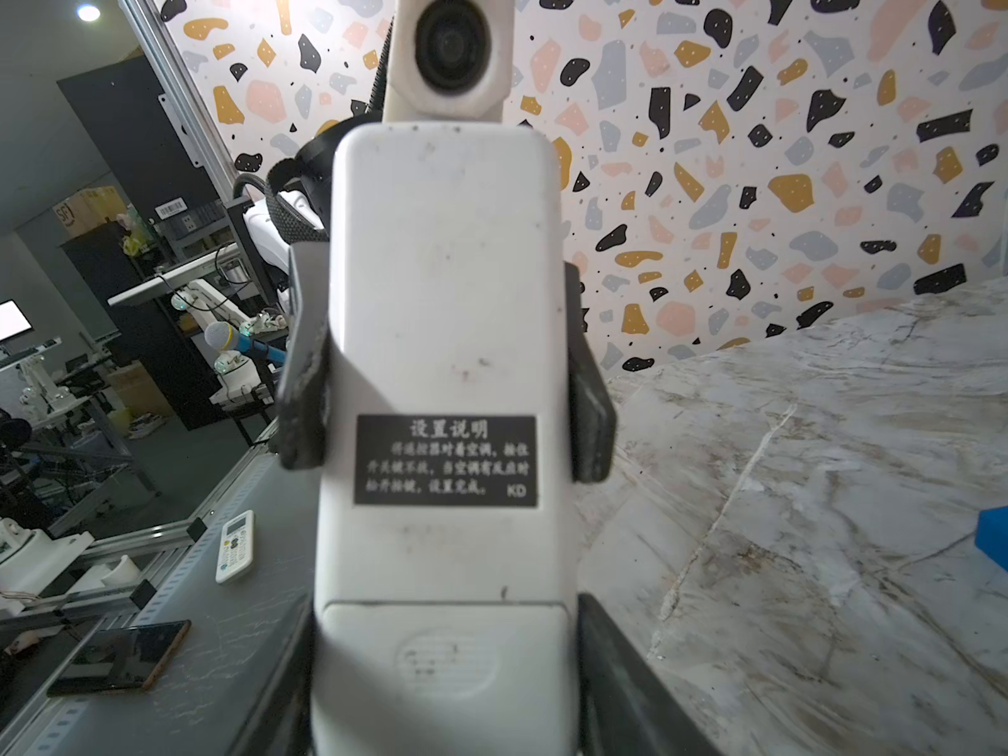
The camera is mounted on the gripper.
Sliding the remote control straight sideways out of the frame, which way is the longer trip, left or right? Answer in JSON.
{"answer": "right"}

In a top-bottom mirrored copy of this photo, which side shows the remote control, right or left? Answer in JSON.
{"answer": "left"}

